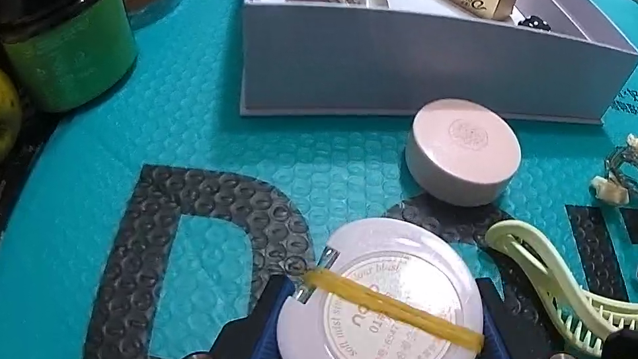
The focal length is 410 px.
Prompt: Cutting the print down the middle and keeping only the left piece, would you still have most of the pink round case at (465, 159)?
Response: no

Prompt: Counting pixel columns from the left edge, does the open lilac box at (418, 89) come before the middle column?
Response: no

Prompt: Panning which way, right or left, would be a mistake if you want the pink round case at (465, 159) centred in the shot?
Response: left

